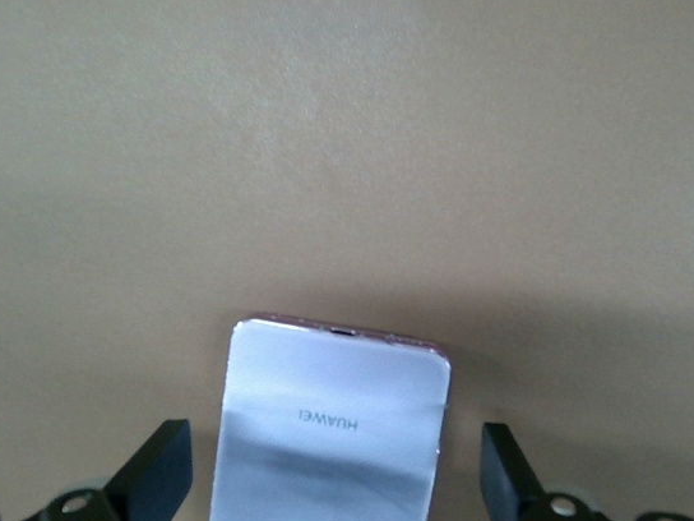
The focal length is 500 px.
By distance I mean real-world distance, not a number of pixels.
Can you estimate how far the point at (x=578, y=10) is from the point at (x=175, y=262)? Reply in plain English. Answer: About 16.6 centimeters.
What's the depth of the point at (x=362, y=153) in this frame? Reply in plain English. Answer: It's roughly 17.3 centimeters from the lens.
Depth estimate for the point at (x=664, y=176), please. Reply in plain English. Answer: 16.2 centimeters, roughly.
